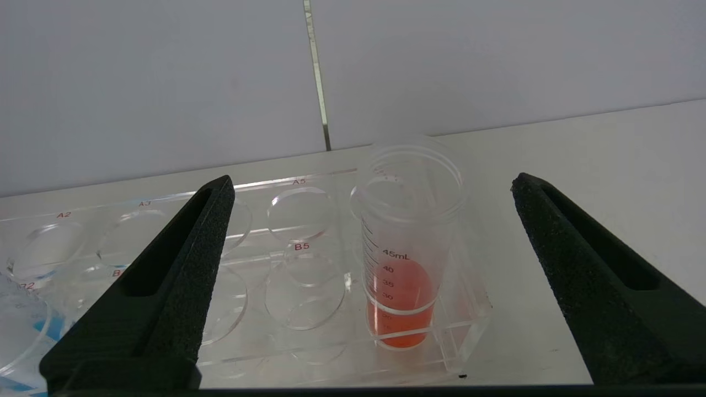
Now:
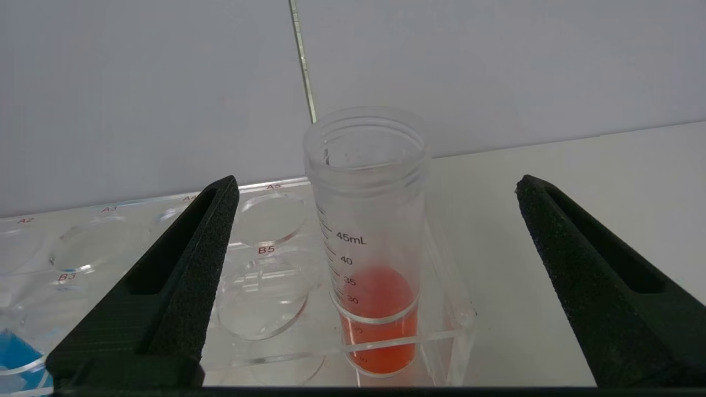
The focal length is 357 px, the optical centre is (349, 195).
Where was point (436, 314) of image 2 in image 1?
[456, 302]
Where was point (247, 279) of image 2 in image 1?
[288, 276]
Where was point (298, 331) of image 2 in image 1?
[339, 322]
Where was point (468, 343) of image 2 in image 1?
[484, 328]
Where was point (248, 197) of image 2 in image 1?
[277, 192]
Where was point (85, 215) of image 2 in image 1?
[119, 209]
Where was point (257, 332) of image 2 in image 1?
[304, 323]
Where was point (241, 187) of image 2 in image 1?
[267, 181]
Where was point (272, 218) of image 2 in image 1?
[301, 213]
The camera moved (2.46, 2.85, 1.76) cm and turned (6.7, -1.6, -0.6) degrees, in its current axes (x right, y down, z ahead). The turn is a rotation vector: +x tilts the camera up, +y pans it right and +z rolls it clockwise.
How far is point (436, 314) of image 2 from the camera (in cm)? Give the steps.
Match in image 1: (456, 302)
Lens distortion: small
Corrected for the turn = (456, 302) rotated by (-6.7, 1.6, 0.6) degrees = (471, 352)
Parallax in y = 352 − 314 = 38 px
Pixels from centre = 352 − 195 = 157 px
Depth = (focal length × move down − pixels from centre × move ahead) ÷ parallax = (357 × 2.85 − 157 × 1.76) ÷ 38 = (1017.45 − 276.32) ÷ 38 = 741.13 ÷ 38 = 19.5 cm
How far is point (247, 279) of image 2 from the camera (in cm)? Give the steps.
Match in image 1: (288, 276)
Lens distortion: small
Corrected for the turn = (288, 276) rotated by (-6.7, 1.6, 0.6) degrees = (295, 320)
Parallax in x = 295 − 247 = 48 px
Pixels from centre = 295 − 349 = -54 px
Depth = (focal length × move right − pixels from centre × move ahead) ÷ parallax = (357 × 2.46 − (-54) × 1.76) ÷ 48 = (878.22 − (-95.04)) ÷ 48 = 973.26 ÷ 48 = 20.3 cm
